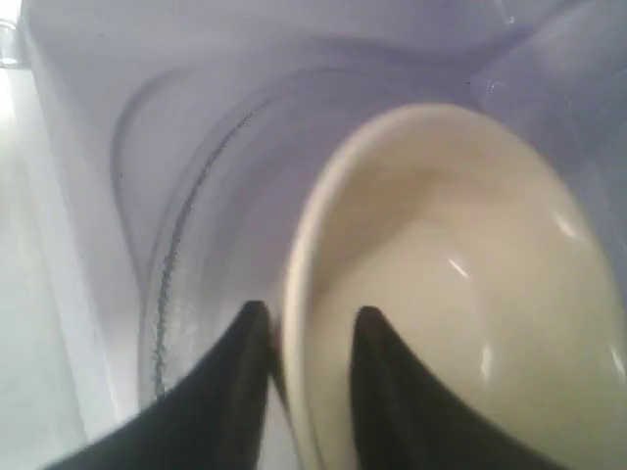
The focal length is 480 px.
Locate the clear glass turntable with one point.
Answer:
(187, 245)

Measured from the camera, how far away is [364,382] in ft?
0.32

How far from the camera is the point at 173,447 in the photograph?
61mm

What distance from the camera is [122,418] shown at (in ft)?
0.54

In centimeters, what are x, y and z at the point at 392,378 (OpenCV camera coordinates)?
(1.4, 2.8, 8.5)

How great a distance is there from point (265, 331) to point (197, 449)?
42 millimetres

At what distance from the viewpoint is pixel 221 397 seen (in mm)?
76

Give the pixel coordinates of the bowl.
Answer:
[459, 284]

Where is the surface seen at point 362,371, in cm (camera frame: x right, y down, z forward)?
(1.1, 3.3, 10.1)

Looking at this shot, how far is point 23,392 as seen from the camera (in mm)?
147

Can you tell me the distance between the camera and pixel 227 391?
0.08 meters

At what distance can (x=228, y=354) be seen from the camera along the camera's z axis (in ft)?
0.29

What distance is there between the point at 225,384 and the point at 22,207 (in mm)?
124

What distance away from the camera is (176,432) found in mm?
66
